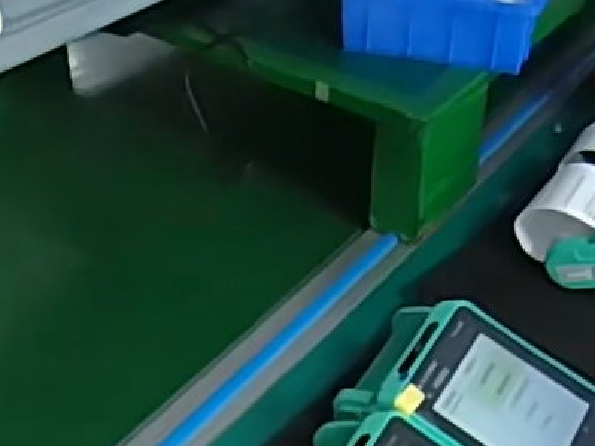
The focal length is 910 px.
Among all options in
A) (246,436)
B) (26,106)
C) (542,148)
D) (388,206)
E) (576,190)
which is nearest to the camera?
(246,436)

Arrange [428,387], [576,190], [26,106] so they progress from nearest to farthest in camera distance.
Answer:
[428,387] → [576,190] → [26,106]

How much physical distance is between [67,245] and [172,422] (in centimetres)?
45.4

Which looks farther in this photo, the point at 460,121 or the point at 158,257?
the point at 158,257

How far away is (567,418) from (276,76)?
1.041 ft

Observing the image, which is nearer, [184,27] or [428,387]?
[428,387]

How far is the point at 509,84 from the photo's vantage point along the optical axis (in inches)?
33.40

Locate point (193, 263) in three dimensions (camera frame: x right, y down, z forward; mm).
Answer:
(-111, 43, 986)

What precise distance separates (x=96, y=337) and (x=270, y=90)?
41.8 centimetres

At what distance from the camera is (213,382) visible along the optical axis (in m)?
0.560

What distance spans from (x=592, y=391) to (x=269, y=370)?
0.190 meters

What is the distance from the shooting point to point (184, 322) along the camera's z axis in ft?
3.231

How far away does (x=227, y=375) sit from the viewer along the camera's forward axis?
22.18 inches

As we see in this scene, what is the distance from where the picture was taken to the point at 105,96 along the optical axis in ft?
3.121

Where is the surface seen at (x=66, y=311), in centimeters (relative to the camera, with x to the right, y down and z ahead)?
(-23.3, 8.9, 94.9)

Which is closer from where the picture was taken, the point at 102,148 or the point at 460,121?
the point at 460,121

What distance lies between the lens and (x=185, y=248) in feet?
3.232

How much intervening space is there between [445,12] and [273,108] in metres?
0.140

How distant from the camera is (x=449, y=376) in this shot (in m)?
0.454

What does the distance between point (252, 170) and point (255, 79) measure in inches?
3.11

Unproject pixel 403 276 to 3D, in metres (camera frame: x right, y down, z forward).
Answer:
(0.072, 0.036, 0.616)

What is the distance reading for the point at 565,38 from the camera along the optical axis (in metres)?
0.942

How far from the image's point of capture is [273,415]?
518 mm
